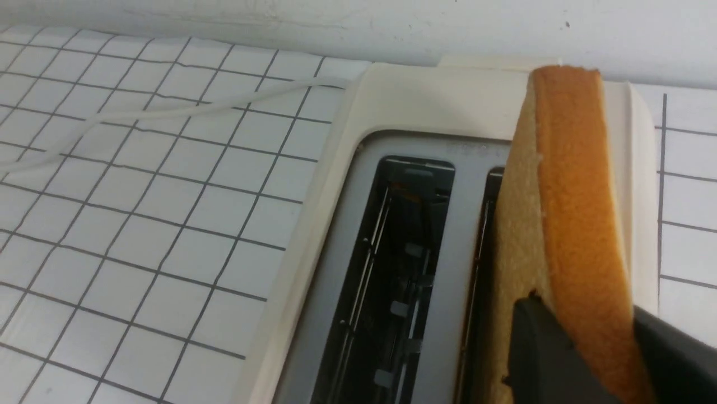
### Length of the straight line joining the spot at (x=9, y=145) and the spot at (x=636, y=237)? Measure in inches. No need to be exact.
22

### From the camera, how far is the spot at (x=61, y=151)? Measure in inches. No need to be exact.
19

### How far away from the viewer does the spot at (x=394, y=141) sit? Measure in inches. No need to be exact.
8

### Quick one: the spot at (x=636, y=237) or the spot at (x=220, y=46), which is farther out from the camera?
spot at (x=220, y=46)

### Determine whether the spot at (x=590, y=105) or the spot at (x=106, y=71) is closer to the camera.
spot at (x=590, y=105)

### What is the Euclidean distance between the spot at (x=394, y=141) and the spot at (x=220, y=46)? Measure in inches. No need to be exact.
14

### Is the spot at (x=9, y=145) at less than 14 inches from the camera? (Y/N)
N

